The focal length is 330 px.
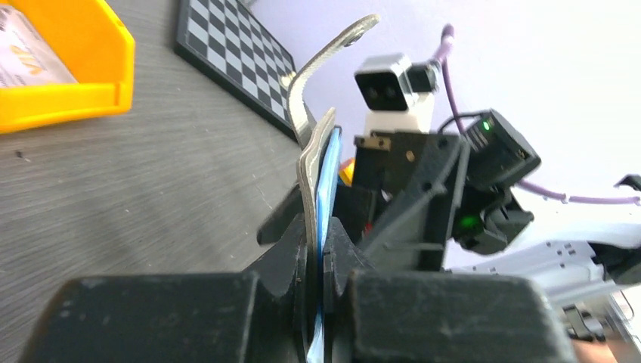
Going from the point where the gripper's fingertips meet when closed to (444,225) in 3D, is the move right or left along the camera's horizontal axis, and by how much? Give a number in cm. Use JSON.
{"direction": "right", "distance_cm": 8.7}

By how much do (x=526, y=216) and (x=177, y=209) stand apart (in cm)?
36.3

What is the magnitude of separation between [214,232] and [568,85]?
28.83 inches

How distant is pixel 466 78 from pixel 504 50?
89 millimetres

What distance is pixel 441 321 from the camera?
3.1 cm

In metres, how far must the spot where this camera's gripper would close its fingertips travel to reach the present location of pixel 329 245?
0.045

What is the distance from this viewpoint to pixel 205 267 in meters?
0.330

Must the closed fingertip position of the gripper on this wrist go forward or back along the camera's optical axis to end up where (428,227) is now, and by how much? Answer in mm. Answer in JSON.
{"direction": "forward", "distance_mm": 77}

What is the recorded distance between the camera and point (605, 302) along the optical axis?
855 millimetres

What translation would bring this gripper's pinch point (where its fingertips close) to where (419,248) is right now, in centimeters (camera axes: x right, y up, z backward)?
(6.9, -2.6, -6.7)

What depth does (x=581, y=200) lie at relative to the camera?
1.207 ft

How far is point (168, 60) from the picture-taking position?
17.39 inches

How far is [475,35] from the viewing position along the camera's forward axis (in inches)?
27.17

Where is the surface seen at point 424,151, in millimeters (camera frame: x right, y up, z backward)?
(72, 21, -225)

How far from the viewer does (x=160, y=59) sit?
0.429m

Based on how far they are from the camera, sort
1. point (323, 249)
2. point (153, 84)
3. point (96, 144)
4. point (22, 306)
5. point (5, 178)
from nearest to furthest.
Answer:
point (323, 249) → point (22, 306) → point (5, 178) → point (96, 144) → point (153, 84)

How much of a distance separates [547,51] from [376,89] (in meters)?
0.599

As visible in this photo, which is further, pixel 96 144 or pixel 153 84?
pixel 153 84

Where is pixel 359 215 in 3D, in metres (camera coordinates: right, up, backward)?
(0.032, -0.027, -0.273)

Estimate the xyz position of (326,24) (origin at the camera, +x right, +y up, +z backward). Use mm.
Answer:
(16, 382, -789)

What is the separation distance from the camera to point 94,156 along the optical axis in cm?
28.8

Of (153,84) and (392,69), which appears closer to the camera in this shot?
(392,69)

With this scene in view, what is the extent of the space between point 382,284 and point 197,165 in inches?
15.39

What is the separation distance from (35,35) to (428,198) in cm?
35.8

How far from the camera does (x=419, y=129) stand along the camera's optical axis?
264 mm

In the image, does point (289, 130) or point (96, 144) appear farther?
point (289, 130)

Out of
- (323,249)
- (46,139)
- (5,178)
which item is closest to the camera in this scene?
(323,249)
